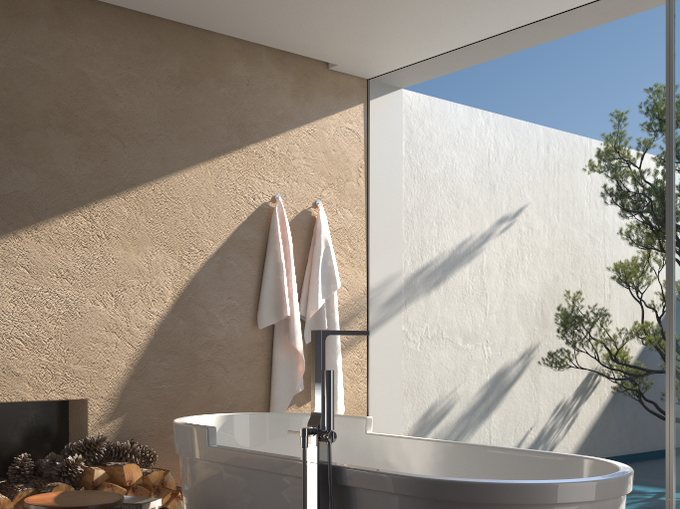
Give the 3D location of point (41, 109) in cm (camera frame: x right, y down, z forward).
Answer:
(-165, -80, 491)

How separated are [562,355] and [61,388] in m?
4.25

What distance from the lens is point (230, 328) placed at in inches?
222

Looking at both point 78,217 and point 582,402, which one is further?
point 582,402

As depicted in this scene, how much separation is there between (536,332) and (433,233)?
1.54 metres

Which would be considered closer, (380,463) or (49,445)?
(380,463)

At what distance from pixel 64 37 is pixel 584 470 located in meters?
3.68

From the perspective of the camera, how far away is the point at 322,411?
9.44 feet

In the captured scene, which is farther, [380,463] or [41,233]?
[41,233]

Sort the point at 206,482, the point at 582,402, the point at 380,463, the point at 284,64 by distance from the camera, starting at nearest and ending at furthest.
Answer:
the point at 206,482, the point at 380,463, the point at 284,64, the point at 582,402

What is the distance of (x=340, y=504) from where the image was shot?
2.86 metres

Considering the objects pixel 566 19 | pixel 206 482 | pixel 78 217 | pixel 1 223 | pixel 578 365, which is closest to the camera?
pixel 206 482

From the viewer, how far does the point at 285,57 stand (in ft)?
20.1

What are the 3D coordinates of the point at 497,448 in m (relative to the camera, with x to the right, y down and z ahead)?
(0.62, 0.76, 3.44)

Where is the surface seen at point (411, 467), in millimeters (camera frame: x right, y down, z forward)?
(309, 919, 3754)

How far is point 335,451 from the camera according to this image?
4.11m

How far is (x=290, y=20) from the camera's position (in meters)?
5.46

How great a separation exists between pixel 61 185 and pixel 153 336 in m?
1.03

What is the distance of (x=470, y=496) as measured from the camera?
2.53 m

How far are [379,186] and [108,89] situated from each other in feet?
7.27

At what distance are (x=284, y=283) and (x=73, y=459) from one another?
1.80 metres

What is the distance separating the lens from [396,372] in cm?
660

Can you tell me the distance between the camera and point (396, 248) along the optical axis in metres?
6.69
